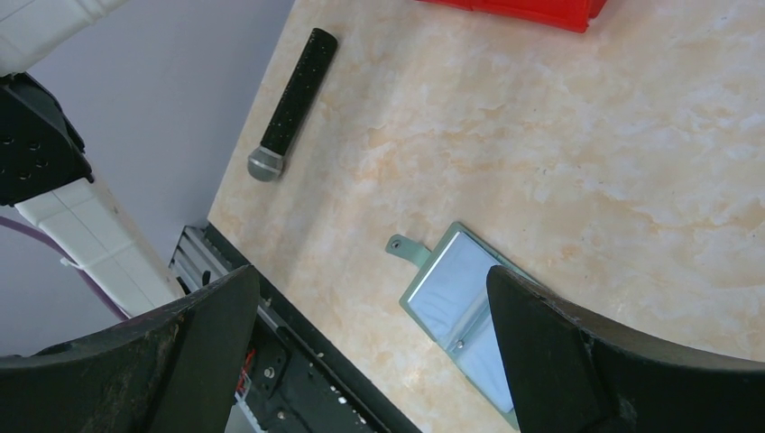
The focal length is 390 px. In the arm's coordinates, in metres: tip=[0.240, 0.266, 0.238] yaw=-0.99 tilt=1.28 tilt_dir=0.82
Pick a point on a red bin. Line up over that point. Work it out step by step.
Red bin: pixel (564, 18)
Going straight down, the gripper lands at: (547, 315)
Offset right in the image ≈ 0.058 m
Offset up in the image ≈ 0.237 m
Image right, in the arm's axes = (cos(yaw), sin(yaw)) = (cos(-0.99), sin(-0.99)) = (0.549, -0.836)
Image up, in the arm's axes = (-sin(yaw), cos(yaw)) = (0.836, 0.549)
Move = offset right × image right + offset up × image up = 0.058 × (0.549, -0.836) + 0.237 × (0.836, 0.549) = (0.230, 0.082) m
Goal = tip + move = (0.240, 0.266) + (0.230, 0.082) = (0.470, 0.348) m
Distance to move = √(0.230² + 0.082²) = 0.244 m
Already lined up (within 0.02 m)? 0.244 ≥ 0.02, so no
